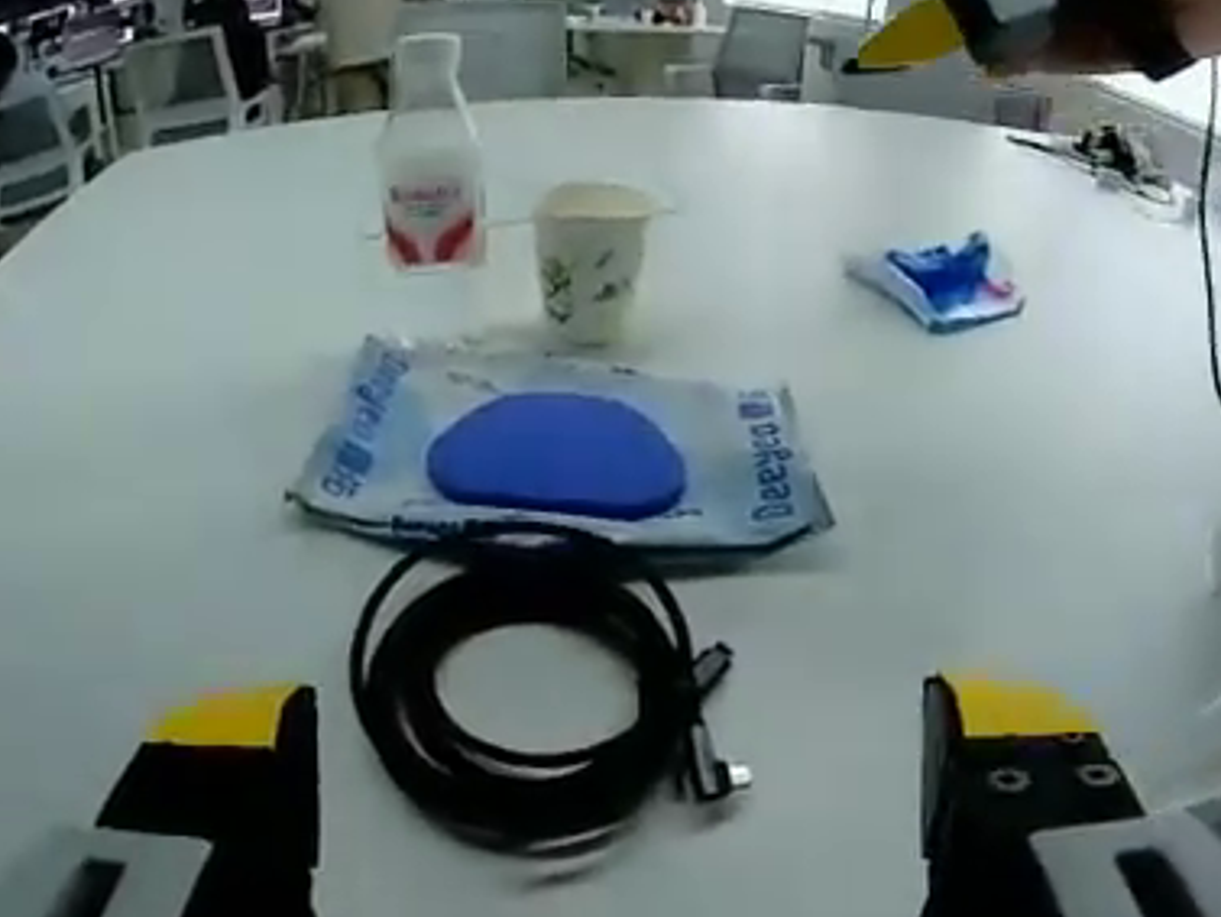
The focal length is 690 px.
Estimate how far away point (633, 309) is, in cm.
43.7
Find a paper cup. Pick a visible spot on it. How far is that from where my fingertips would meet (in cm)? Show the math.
Where the fingertips would meet: pixel (607, 651), depth ≈ 12.4 cm
Paper cup: pixel (587, 225), depth ≈ 34.5 cm
Ahead = object depth - fingertip depth = 34.5 - 12.4 = 22.1 cm
Right of the fingertips ≈ -1.4 cm
Down from the fingertips ≈ -13.4 cm
Straight-line distance = √(ahead² + right² + down²) = √(22.1² + (-1.4)² + (-13.4)²) = 25.9 cm
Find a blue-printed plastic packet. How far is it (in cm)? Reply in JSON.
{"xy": [753, 494], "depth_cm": 27.4}
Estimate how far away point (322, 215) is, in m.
0.58
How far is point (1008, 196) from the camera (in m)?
0.80
